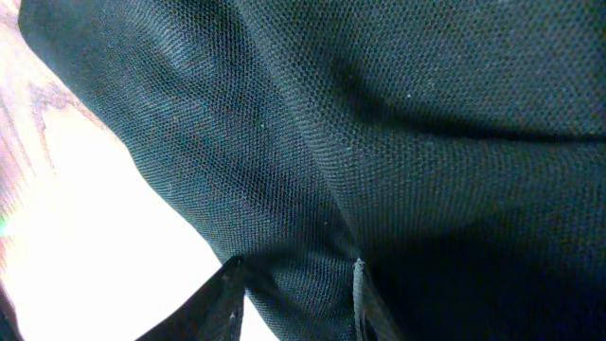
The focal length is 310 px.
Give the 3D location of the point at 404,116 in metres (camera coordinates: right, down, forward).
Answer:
(0.031, -0.015, 0.090)

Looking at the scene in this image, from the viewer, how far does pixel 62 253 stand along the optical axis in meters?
0.199

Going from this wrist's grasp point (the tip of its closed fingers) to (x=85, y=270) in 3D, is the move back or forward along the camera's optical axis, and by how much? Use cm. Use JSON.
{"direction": "forward", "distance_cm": 9.5}

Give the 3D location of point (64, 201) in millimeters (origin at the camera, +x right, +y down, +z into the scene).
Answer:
(-149, 20, 192)

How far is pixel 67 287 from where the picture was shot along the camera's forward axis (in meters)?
0.200

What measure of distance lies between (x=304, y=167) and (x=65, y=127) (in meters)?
0.166

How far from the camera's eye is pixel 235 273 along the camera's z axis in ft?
0.277

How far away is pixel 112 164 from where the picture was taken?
16.9cm

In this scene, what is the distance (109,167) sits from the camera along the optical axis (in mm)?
170

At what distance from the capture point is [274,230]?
108mm

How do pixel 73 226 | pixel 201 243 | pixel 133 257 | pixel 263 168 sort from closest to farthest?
1. pixel 263 168
2. pixel 201 243
3. pixel 133 257
4. pixel 73 226

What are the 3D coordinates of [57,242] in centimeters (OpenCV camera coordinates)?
(-16.0, 4.9, 20.0)

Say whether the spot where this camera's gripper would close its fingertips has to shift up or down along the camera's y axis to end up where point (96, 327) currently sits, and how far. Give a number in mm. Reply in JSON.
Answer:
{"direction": "down", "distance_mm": 64}

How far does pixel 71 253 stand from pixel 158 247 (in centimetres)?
8.2

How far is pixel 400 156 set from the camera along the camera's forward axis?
8.5cm

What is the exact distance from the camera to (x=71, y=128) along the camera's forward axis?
0.182 m

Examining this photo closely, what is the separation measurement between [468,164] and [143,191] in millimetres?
150

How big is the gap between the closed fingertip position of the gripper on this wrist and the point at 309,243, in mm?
16

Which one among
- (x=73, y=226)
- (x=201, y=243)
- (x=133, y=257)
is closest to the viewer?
(x=201, y=243)

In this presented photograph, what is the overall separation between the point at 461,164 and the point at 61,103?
0.218 metres

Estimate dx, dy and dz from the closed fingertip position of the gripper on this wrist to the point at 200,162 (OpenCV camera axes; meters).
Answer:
(-0.036, -0.037, 0.018)

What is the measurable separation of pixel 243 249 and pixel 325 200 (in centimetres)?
3.6

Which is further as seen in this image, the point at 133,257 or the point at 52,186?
the point at 52,186

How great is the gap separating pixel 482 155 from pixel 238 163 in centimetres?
7.6

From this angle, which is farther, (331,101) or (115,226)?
(115,226)

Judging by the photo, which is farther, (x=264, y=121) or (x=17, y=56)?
(x=17, y=56)

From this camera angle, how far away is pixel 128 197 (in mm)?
166
